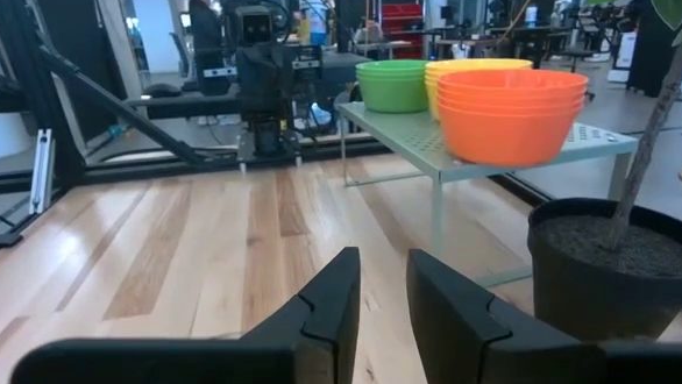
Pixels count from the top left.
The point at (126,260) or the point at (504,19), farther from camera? the point at (504,19)
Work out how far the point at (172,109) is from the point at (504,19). 4218 millimeters
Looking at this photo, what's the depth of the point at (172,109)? 1195 millimeters
